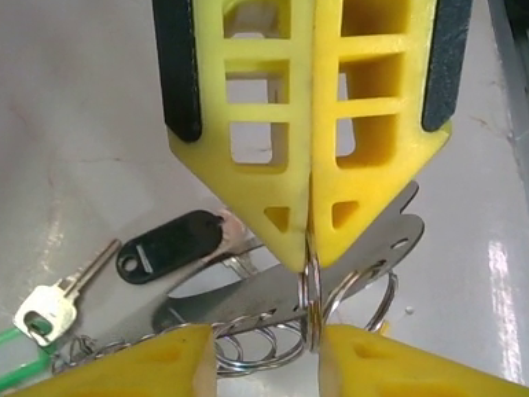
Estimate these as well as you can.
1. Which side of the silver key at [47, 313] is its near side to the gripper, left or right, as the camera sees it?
right
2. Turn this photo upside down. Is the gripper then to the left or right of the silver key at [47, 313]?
left
